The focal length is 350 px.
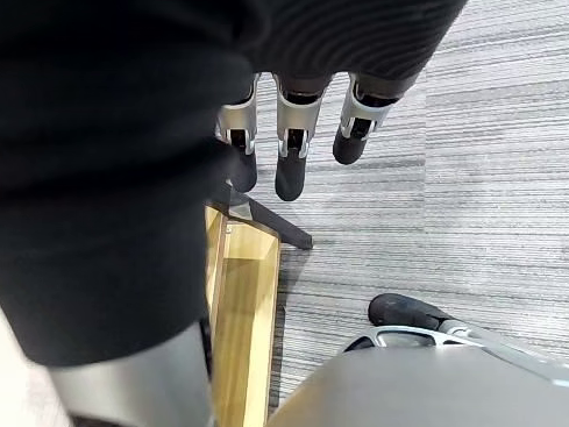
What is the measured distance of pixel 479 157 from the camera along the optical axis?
1.713 ft

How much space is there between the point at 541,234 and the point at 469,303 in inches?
5.22

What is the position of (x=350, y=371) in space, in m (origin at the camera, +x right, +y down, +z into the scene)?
(0.019, 0.047, 0.106)

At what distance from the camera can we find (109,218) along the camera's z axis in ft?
0.141

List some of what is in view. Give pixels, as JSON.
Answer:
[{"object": "floor", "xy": [509, 144]}]

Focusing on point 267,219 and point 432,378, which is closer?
point 432,378

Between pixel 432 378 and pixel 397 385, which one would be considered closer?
pixel 397 385

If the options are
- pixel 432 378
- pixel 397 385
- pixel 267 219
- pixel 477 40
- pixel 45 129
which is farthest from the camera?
pixel 477 40

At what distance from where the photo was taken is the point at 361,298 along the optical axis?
529 mm

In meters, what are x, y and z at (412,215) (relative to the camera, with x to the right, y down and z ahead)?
(0.190, 0.004, 0.532)

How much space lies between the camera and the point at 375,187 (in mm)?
556

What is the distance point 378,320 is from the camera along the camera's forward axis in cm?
51.0

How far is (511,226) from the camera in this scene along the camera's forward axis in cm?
49.7

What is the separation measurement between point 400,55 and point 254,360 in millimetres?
457

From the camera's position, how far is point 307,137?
154mm

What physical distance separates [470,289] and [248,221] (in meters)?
0.327

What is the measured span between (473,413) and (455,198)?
0.444 metres

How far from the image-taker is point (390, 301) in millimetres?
508
